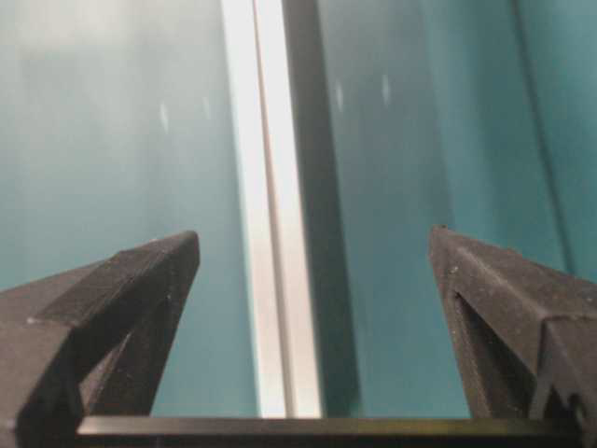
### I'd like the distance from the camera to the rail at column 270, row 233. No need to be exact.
39 cm

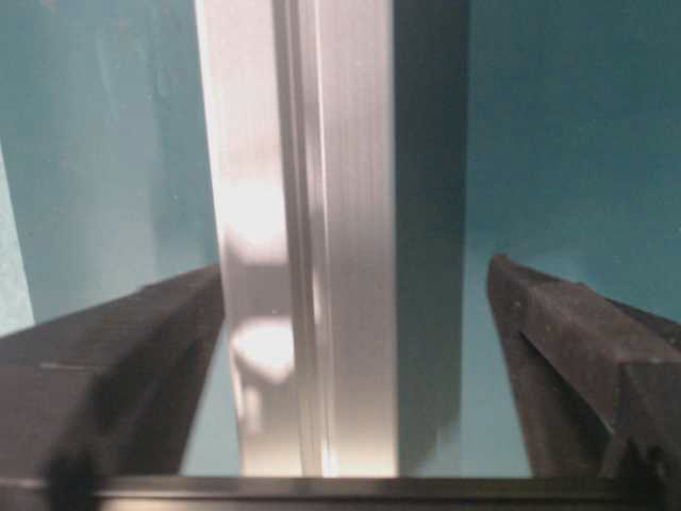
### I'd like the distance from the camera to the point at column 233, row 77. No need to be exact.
11 cm

